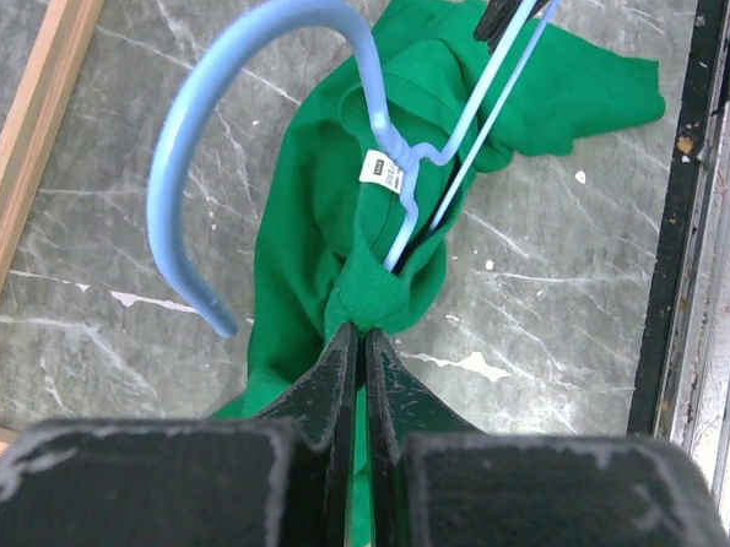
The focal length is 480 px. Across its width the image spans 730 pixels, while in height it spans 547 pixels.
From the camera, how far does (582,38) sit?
0.40 meters

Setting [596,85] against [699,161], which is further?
[699,161]

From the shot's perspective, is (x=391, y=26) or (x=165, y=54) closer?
(x=391, y=26)

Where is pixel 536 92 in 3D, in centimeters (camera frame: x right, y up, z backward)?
(12.8, 13.4, -35.5)

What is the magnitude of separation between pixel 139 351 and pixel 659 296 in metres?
0.43

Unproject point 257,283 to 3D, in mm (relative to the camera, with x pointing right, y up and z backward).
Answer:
(-77, -8, -344)

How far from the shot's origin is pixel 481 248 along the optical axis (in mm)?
391

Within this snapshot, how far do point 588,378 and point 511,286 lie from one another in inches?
3.79

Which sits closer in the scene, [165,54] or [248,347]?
[248,347]

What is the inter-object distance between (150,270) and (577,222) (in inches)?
13.85

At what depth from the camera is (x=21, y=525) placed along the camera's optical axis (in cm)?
3.0

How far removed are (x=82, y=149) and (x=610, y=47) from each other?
1.485 feet

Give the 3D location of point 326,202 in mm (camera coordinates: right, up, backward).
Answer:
(-27, 50, -343)

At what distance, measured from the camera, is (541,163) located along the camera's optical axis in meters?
0.40

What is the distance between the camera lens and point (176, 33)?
40.7cm

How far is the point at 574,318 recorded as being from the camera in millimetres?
386

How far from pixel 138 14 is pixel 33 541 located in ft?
1.57

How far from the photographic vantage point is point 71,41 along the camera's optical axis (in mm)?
390

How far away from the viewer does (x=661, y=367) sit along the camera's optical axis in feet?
1.28

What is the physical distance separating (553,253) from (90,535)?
1.314 feet

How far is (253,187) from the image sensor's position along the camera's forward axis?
396 mm
